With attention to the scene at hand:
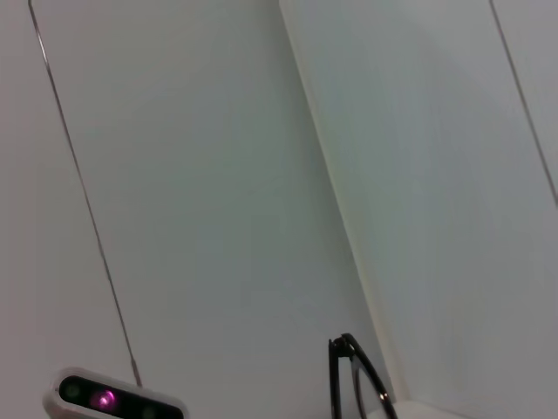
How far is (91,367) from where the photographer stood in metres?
0.678

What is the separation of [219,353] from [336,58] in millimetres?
441

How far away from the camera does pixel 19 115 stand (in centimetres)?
67.3

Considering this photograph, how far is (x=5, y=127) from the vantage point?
2.186 ft

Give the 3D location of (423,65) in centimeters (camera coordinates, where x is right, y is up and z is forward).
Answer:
(15.2, 16.1, 58.6)

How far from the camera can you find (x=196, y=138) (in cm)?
75.1

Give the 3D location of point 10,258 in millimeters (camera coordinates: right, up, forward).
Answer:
(-339, -59, 658)

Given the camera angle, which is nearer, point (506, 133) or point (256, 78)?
point (506, 133)

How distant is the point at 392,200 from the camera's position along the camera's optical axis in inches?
27.88

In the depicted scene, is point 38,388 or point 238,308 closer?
point 38,388

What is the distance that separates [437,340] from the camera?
27.90 inches

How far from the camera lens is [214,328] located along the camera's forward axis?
2.426 ft

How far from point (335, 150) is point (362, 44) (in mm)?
177

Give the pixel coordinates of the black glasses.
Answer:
(335, 380)

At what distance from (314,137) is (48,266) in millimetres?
418

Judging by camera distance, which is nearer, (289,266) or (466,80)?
(466,80)

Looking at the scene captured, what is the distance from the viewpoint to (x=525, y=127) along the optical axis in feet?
1.586

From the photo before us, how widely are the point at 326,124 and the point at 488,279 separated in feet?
1.114
